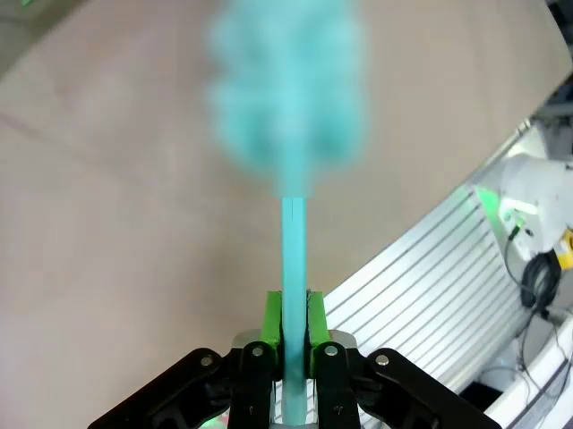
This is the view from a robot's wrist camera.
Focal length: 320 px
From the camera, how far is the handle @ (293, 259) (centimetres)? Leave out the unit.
11.9

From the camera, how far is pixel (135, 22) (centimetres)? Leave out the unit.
25.7

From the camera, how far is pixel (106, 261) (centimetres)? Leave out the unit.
28.6

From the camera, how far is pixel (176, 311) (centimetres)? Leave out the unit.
30.8

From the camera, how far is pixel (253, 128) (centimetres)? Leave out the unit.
11.5

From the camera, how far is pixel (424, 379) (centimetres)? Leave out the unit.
8.8

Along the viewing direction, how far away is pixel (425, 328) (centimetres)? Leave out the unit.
55.3

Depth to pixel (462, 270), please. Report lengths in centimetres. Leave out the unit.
55.4

